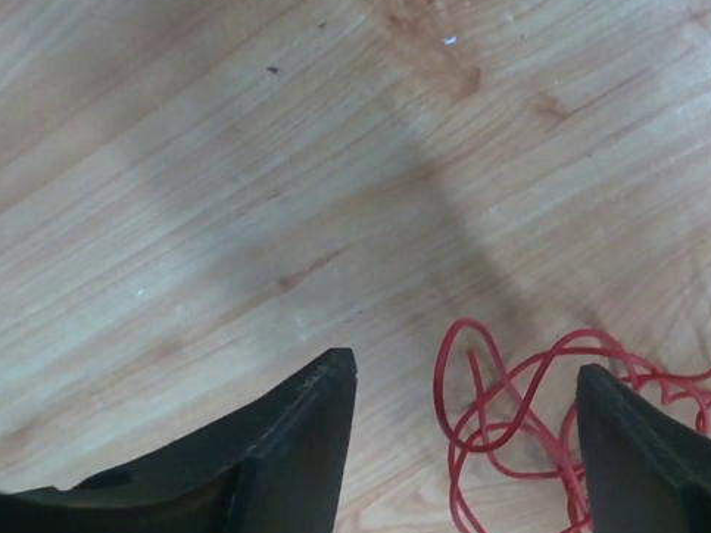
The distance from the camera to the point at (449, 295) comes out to sixteen centimetres.
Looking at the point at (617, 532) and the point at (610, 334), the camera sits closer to the point at (617, 532).
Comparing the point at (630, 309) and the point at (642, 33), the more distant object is the point at (630, 309).
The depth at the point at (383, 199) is fifteen centimetres.
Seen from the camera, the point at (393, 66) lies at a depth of fourteen centimetres.
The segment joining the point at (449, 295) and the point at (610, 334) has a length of five centimetres.
